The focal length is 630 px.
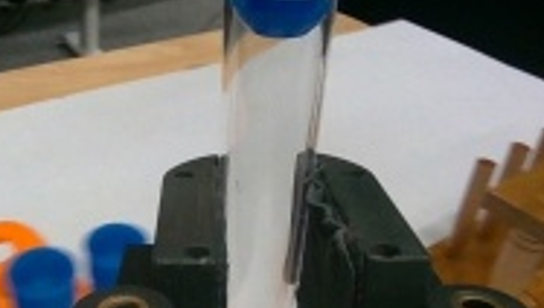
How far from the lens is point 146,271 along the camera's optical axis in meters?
0.083

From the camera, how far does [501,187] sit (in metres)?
0.269

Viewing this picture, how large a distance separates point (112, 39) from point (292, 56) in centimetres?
212.6

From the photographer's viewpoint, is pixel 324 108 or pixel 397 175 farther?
pixel 324 108

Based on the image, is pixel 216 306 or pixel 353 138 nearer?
pixel 216 306

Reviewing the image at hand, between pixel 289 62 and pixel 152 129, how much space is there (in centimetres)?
37.0

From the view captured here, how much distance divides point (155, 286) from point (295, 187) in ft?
0.070

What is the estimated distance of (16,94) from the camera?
1.585 ft

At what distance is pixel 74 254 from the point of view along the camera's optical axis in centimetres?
31.3

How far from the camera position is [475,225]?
13.17 inches

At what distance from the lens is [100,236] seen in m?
0.155

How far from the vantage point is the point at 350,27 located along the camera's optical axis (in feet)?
2.328

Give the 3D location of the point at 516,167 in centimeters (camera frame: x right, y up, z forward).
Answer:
(12.1, -0.7, 33.1)

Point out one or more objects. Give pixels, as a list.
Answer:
- clear test tube (263, 222)

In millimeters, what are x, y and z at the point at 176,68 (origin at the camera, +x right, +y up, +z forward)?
(-87, 76, 565)

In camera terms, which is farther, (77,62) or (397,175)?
(77,62)

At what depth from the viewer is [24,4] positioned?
2.227m
